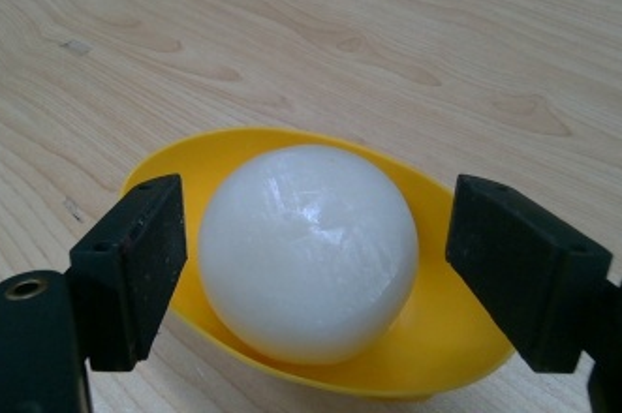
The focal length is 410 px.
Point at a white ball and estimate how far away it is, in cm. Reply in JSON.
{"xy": [307, 239], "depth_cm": 11.1}
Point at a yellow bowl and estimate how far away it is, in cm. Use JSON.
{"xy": [442, 346], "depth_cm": 11.9}
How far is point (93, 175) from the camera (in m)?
0.213
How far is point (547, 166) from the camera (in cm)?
19.1
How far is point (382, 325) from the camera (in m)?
0.110
